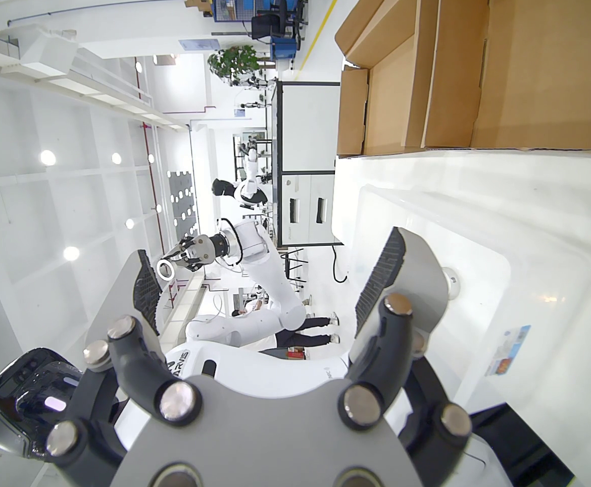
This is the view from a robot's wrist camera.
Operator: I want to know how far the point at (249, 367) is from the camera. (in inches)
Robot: 18.1 in, roughly.
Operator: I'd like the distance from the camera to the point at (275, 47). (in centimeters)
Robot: Approximately 377.1 cm.
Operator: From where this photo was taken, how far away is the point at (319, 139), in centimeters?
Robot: 102.6 cm, roughly.
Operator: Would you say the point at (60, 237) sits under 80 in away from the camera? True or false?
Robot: false
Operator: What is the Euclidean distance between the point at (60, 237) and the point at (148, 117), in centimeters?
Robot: approx 324.2 cm
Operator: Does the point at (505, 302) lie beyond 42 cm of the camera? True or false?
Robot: false
